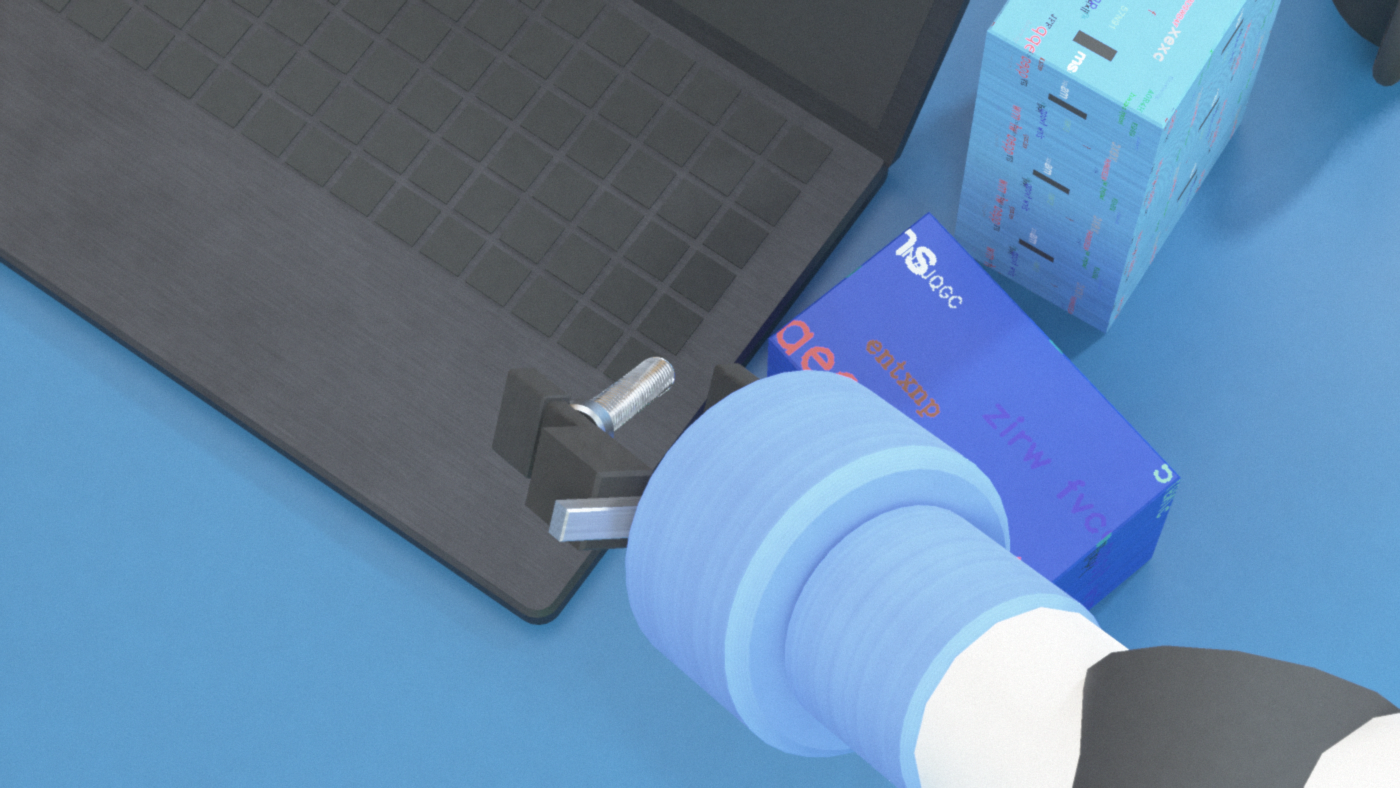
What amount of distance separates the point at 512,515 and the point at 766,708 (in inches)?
14.14

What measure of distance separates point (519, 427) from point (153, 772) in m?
0.318

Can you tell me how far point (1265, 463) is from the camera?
46.57 inches

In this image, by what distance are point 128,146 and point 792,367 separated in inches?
10.06

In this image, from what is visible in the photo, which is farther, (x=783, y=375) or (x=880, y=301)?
(x=880, y=301)

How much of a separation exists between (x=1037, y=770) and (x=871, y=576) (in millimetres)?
70

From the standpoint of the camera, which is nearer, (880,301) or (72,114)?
(880,301)

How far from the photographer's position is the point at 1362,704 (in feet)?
2.352

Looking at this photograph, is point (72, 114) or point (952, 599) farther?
point (72, 114)

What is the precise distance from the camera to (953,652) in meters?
0.768

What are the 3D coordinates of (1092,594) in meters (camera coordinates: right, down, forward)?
(0.126, 0.064, 1.146)

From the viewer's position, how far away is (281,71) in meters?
1.222

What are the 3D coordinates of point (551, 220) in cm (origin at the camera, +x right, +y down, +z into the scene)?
(-5.0, -5.8, 120.1)

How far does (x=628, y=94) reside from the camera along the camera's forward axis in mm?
1217

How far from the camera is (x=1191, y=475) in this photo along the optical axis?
118.1 cm

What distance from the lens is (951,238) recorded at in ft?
3.690

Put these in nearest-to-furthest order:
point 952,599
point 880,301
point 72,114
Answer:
1. point 952,599
2. point 880,301
3. point 72,114

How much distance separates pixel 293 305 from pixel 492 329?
0.067 metres

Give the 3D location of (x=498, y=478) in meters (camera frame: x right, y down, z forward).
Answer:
(-0.066, 0.028, 1.169)

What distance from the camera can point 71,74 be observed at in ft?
4.008

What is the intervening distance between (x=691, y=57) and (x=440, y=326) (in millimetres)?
130

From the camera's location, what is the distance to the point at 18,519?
1.177 meters

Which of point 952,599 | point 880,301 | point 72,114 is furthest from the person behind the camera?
point 72,114
